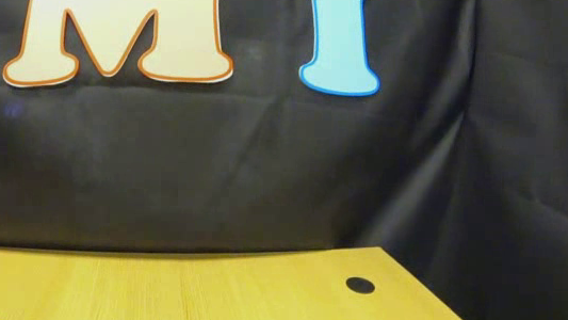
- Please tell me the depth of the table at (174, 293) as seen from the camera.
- I'd say 44.9 cm.
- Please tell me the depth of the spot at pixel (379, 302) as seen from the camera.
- I'd say 50.6 cm.
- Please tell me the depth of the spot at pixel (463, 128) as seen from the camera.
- I'd say 78.3 cm.
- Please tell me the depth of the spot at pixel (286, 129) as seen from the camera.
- I'd say 57.2 cm.
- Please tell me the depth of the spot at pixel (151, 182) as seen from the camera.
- I'd say 51.1 cm.
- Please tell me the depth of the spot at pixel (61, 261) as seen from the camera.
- I'd say 46.0 cm.
